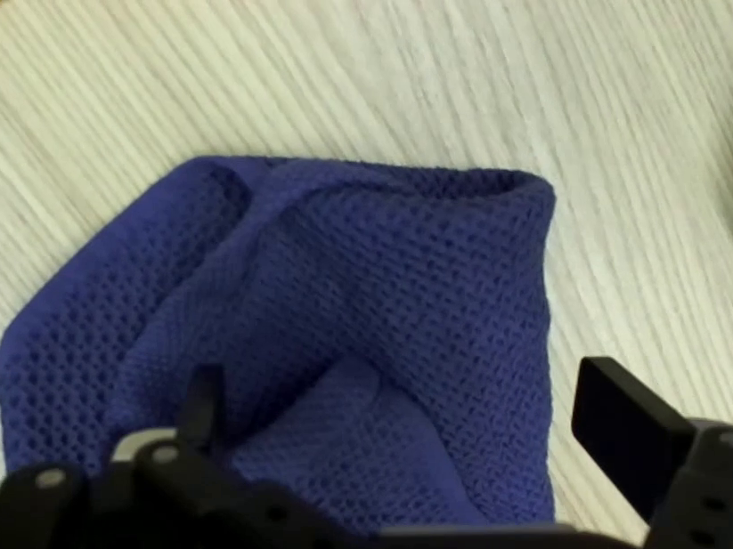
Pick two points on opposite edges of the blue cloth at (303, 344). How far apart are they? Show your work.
Actual size ≈ 16.4 cm
Opposite edges: (5, 332), (545, 355)
Size in pixels = √((545 − 5)² + (355 − 332)²) = 540 px
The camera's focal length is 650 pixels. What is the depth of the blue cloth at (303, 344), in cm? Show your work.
Depth = focal length × actual size / size in pixels = 650 × 16.4 / 540 = 19.7 cm
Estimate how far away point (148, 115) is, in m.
0.199
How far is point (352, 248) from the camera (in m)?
0.182
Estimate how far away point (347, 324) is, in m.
0.202
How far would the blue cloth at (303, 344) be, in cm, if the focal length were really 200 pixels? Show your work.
Depth = focal length × actual size / size in pixels = 200 × 16.4 / 540 = 6.1 cm
